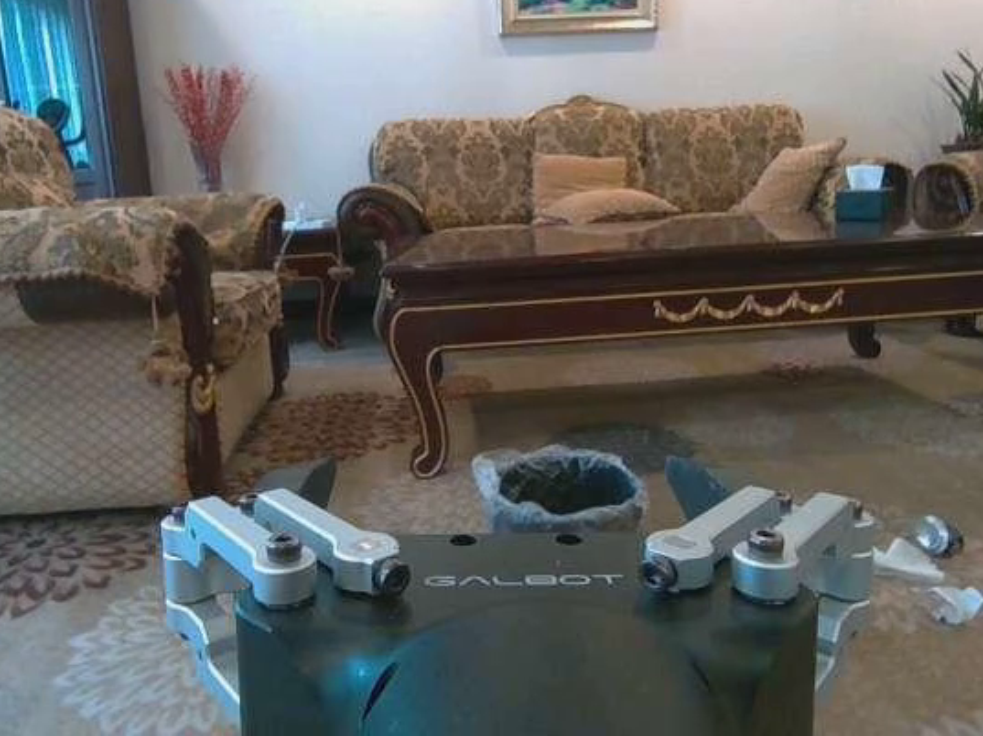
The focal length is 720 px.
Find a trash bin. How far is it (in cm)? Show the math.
Position in the image: (555, 487)
Edge pixels: (478, 488), (643, 488)
Size in the image = 643 − 478 = 165 px
True size ≈ 23.8 cm
Distance from the camera = focal length × true size / size in the image = 720 × 23.8 / 165 = 103.9 cm
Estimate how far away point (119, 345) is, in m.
1.440
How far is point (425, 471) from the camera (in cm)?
171.8
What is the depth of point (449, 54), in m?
3.624
